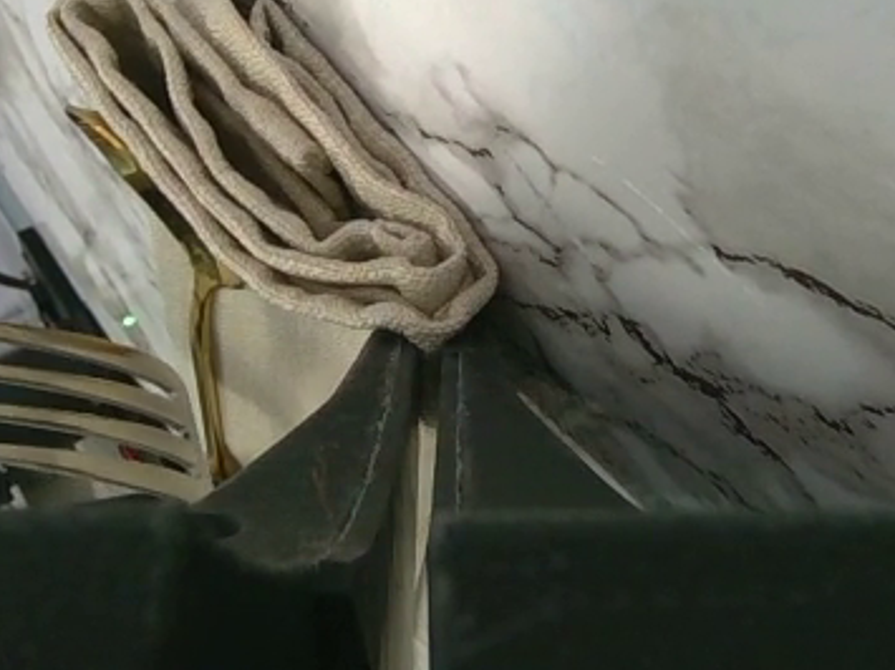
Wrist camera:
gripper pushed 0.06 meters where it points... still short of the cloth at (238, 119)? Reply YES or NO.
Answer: NO
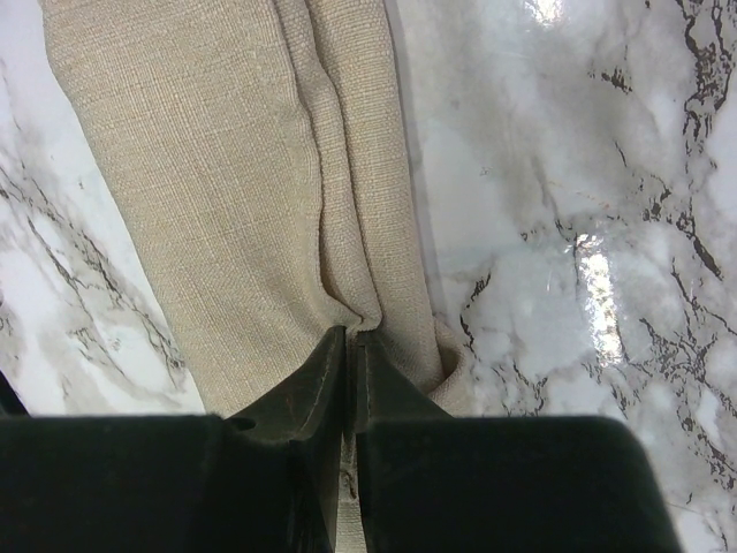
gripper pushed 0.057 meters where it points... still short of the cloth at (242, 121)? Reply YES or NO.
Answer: NO
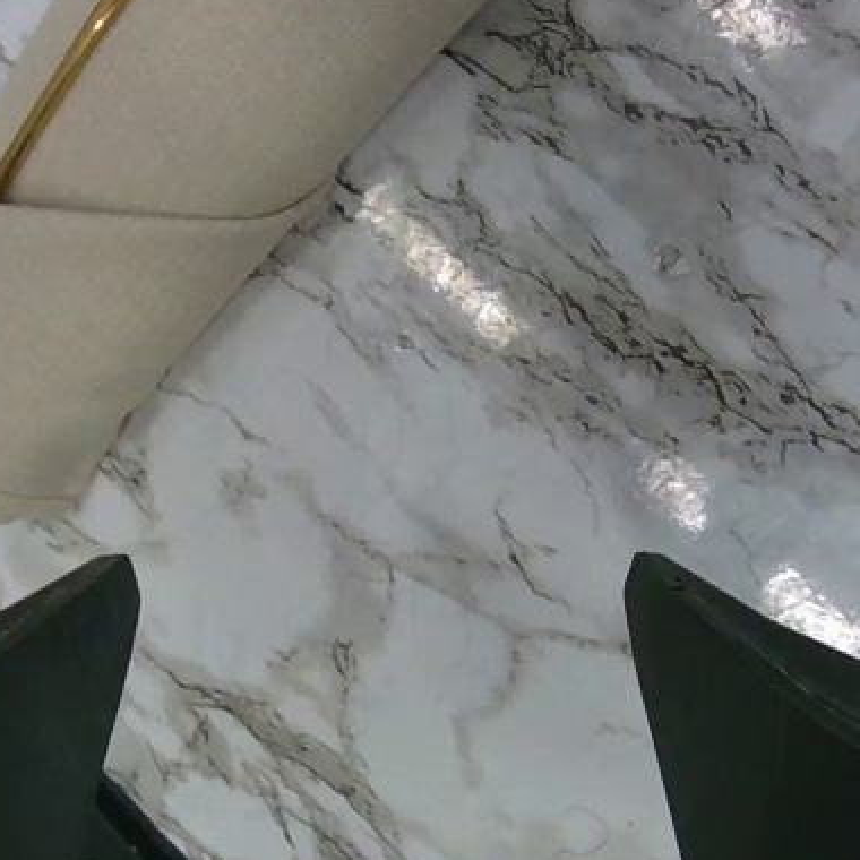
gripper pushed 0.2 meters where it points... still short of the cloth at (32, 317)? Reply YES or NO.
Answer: NO
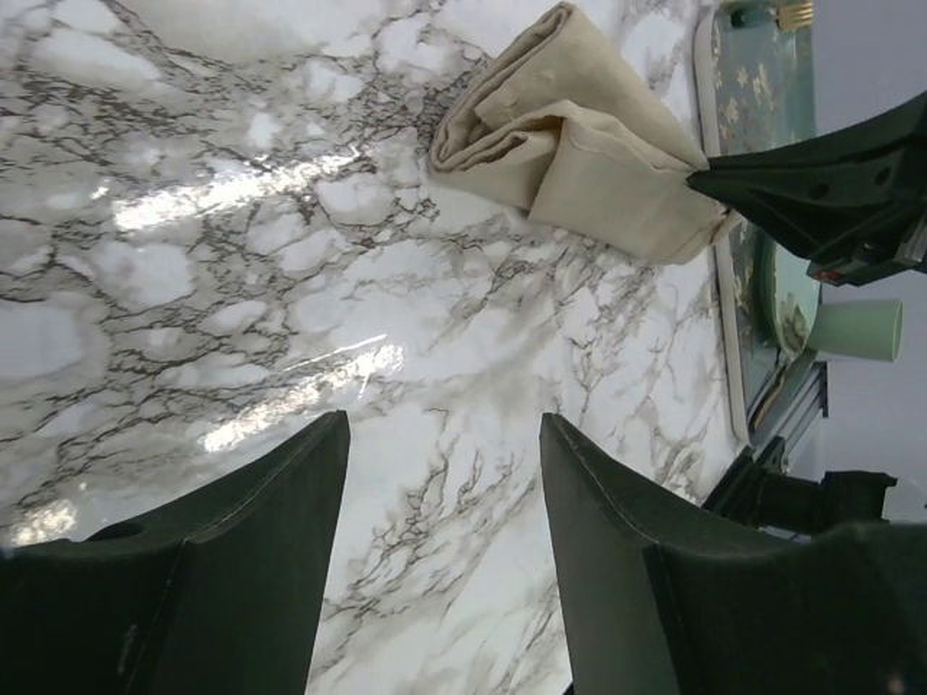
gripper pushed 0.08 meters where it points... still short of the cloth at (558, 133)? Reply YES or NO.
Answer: YES
